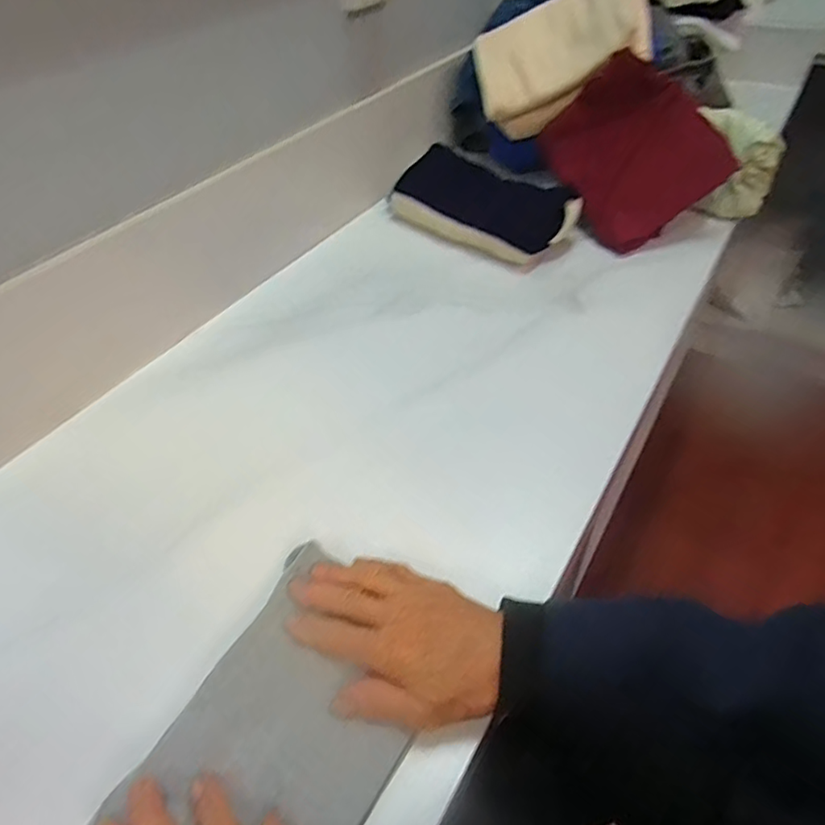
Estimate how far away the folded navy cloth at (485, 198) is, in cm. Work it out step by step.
Edge pixels: (400, 176), (569, 236)
Real span ≈ 25.1 cm
Span in the image = √((569 - 400)² + (236 - 176)²) = 179 px
Focal length ≈ 560 px
Distance = focal length · real span / span in the image = 560 · 25.1 / 179 = 78.5 cm
